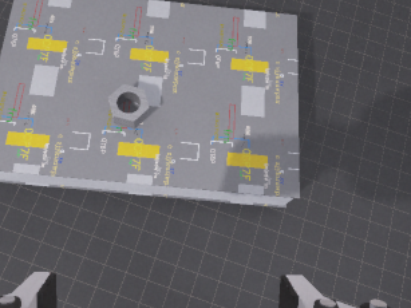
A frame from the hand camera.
Range to the book near 186,78?
=> 316 millimetres
What's the depth of the nut near 125,97 in this frame?
=> 297 millimetres
Compare the surface at 116,56 with the surface at 393,25: which one is closer to the camera?
=> the surface at 116,56
the depth at the surface at 207,86?
=> 316 millimetres
Could you work out the distance between the surface at 369,204 and the nut near 125,97?
=> 204 millimetres
